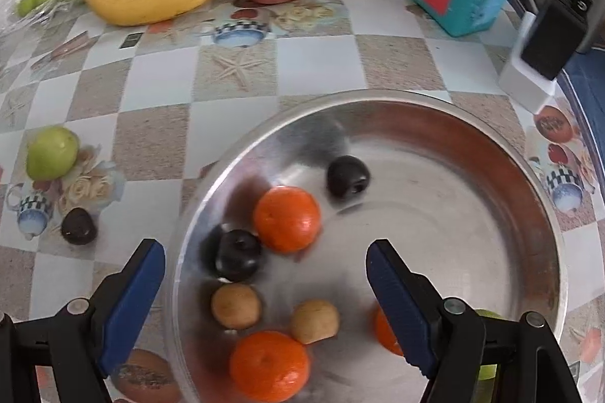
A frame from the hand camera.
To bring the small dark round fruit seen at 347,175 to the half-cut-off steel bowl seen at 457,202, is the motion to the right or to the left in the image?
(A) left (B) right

B

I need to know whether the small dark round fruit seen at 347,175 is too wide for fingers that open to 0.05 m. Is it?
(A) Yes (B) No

B

